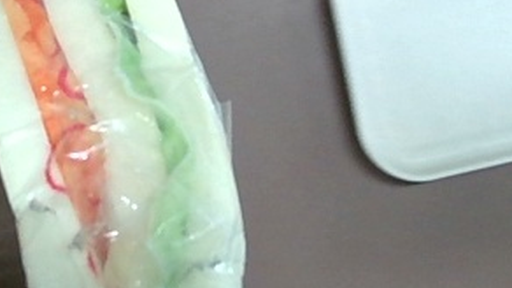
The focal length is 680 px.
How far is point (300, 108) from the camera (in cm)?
36.8
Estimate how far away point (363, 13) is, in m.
0.367
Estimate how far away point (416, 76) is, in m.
0.368
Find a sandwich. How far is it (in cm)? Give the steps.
Location: (109, 139)
Opposite edges: (14, 216), (230, 168)
Apparent size = √((230 − 14)² + (216 − 168)²) = 221 px
True size ≈ 4.3 cm
Distance from the camera = focal length × true size / apparent size = 680 × 4.3 / 221 = 13.2 cm
